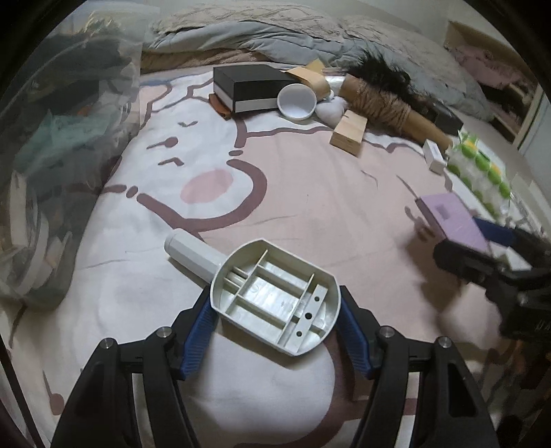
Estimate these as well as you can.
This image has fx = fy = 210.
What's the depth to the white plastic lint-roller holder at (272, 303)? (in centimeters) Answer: 10.4cm.
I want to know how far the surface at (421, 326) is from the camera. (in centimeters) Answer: 10.3cm.
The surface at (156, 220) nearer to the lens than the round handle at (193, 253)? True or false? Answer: False.
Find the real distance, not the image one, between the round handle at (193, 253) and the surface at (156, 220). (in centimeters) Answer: 6.0cm.
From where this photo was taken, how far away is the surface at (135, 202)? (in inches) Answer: 6.2in.
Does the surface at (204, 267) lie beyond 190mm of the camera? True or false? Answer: False.
